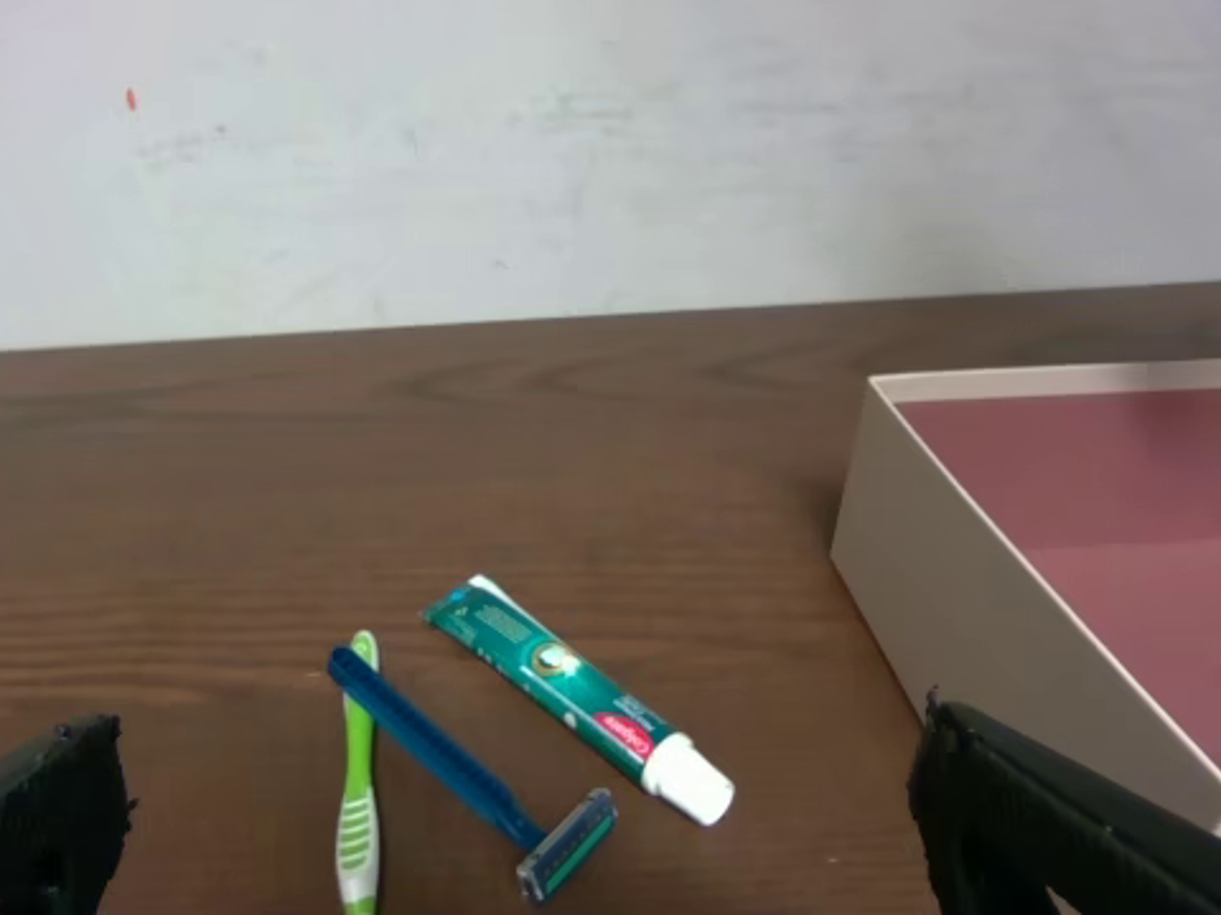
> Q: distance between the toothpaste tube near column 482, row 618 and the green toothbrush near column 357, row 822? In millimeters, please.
98mm
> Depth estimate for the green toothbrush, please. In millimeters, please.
252mm
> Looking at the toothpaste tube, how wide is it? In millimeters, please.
21mm
